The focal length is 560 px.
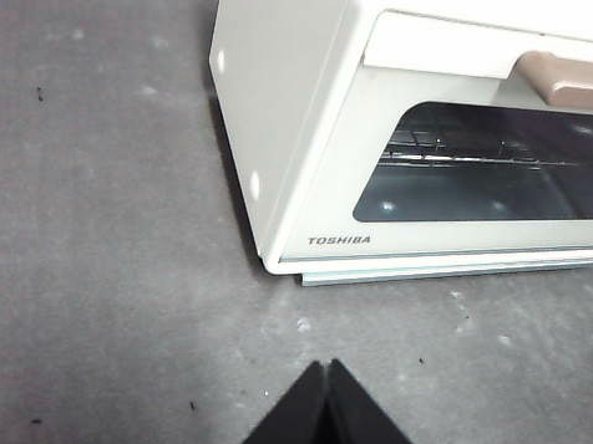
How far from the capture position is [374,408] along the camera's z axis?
0.094 metres

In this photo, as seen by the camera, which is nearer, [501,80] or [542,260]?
[501,80]

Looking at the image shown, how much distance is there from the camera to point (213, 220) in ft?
1.295

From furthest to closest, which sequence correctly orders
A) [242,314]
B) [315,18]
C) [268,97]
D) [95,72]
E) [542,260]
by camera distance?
1. [95,72]
2. [542,260]
3. [242,314]
4. [268,97]
5. [315,18]

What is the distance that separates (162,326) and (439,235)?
17.9cm

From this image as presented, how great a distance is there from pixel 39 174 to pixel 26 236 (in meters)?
0.053

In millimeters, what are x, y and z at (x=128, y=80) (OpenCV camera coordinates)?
(-135, -115, 471)

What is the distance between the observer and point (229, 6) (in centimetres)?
39.3

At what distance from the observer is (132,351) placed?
12.39 inches

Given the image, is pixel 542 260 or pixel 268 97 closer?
pixel 268 97

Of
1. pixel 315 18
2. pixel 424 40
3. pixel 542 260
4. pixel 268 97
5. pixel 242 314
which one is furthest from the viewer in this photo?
pixel 542 260

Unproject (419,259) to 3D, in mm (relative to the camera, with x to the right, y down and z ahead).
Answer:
(82, 25, 373)

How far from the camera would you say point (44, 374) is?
0.965ft

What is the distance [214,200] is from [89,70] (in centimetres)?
16.1

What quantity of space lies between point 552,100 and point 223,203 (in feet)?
0.780

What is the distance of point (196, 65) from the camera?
511mm

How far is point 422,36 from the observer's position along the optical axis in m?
0.229

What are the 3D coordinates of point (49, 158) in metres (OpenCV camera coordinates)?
(-0.166, -0.042, 0.393)

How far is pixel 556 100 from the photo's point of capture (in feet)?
0.781

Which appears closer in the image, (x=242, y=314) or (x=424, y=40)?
(x=424, y=40)

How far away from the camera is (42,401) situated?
0.937 feet

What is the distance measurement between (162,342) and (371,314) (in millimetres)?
137

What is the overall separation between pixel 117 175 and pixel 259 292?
130mm
